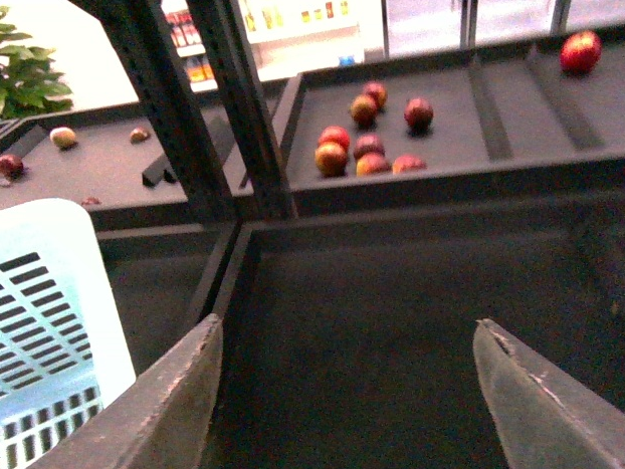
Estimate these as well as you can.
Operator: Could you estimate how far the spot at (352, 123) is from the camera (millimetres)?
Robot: 1169
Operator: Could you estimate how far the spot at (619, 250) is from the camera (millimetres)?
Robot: 636
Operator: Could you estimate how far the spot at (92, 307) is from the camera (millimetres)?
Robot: 238
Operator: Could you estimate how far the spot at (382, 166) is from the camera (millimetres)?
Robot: 896
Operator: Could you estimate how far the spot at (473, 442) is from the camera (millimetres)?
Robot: 75
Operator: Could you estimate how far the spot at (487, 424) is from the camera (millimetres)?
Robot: 70
